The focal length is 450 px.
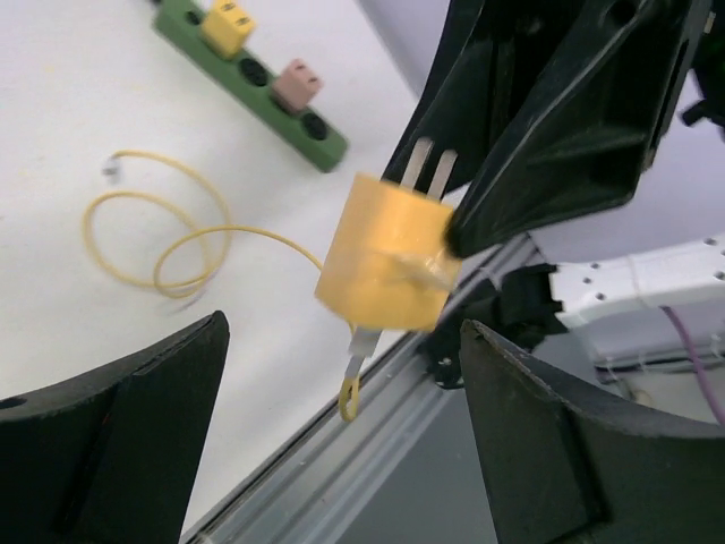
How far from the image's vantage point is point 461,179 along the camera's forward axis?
158mm

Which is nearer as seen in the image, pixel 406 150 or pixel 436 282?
pixel 436 282

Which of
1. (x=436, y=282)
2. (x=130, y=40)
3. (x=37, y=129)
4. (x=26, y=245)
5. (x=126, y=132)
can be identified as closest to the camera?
(x=436, y=282)

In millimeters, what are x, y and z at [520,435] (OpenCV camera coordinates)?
(34, 34, 93)

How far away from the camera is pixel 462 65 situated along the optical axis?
148mm

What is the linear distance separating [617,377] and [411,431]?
1.604 feet

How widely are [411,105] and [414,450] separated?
52.4 centimetres

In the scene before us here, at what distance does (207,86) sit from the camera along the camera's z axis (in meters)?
0.490

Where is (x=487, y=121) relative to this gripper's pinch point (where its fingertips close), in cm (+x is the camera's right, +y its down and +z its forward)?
(5.0, -7.1, 0.4)

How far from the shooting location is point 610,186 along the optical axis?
0.514ft

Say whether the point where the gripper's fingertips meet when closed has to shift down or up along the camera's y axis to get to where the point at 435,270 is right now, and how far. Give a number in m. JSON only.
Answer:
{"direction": "up", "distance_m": 0.019}

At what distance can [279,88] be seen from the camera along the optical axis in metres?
0.484

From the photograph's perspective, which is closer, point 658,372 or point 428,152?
point 428,152

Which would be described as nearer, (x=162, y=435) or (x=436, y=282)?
(x=162, y=435)

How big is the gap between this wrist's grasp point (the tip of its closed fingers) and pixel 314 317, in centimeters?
33.1

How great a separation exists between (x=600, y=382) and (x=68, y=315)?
824mm

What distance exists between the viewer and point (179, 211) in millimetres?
423

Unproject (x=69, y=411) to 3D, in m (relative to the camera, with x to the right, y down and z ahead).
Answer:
(-0.046, 0.022, 0.070)

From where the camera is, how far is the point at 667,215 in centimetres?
65.7

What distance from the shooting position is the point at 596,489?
0.063 metres

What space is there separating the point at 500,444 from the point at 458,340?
46.9cm

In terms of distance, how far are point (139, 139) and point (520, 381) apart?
0.438 m

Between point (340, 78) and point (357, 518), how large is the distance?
22.01 inches

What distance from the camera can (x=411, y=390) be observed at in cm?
52.5

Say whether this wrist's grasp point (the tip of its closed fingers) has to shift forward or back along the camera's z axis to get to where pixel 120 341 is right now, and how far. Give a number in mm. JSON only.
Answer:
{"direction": "forward", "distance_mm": 207}

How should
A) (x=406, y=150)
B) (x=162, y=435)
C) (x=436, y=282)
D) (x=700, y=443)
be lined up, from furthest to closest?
(x=406, y=150) > (x=436, y=282) > (x=162, y=435) > (x=700, y=443)

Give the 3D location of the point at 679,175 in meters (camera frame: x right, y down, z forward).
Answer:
(0.454, -0.143, 0.626)
